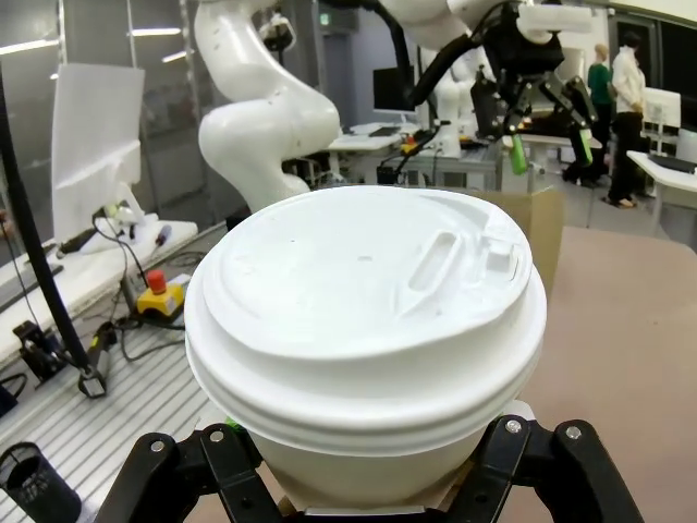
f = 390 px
The spot at x=614, y=88 is less than 1.5 m from camera, true? Answer yes or no.
No
How much greater is the camera distance to the spot at x=565, y=255 than to the spot at x=469, y=500, in m? Tell me briefly.
0.50 m more distance.
Guess how far the spot at x=479, y=150 is from the lens. In m, please. Tell me briefly.
2.10 m or so.
